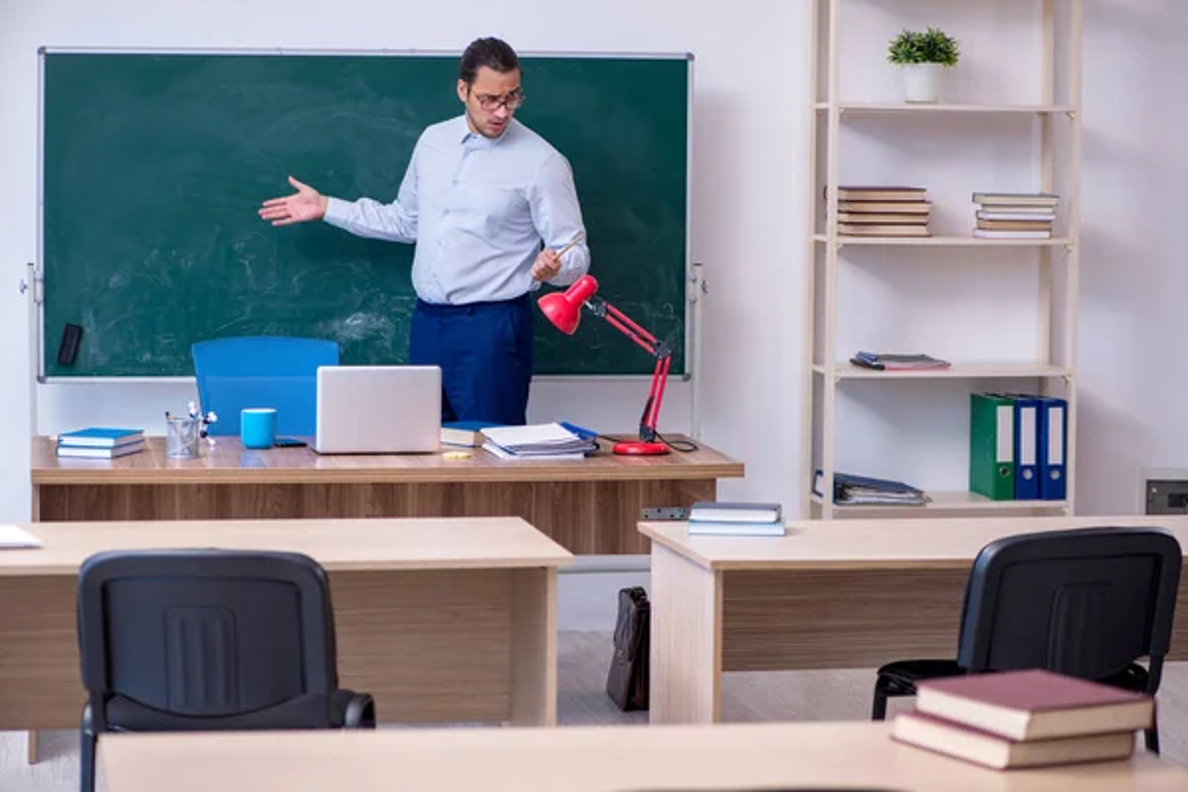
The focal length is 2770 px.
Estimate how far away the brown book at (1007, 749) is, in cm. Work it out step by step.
Endpoints: (890, 734), (1129, 757)
Physical span ≈ 27.3 cm
Apparent span = √((1129 − 890)² + (757 − 734)²) = 240 px
Depth = focal length × physical span ÷ apparent span = 2770 × 27.3 ÷ 240 = 315.1 cm
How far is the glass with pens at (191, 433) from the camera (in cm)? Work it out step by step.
Endpoints: (191, 401), (191, 458)
Physical span ≈ 15.1 cm
Apparent span = 458 − 401 = 57 px
Depth = focal length × physical span ÷ apparent span = 2770 × 15.1 ÷ 57 = 733.8 cm
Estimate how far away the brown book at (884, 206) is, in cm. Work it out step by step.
Endpoints: (837, 207), (930, 207)
Physical span ≈ 31.9 cm
Apparent span = 930 − 837 = 93 px
Depth = focal length × physical span ÷ apparent span = 2770 × 31.9 ÷ 93 = 950.1 cm
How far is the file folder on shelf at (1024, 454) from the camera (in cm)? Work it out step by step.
Endpoints: (1026, 397), (1026, 500)
Physical span ≈ 36.4 cm
Apparent span = 500 − 397 = 103 px
Depth = focal length × physical span ÷ apparent span = 2770 × 36.4 ÷ 103 = 978.9 cm
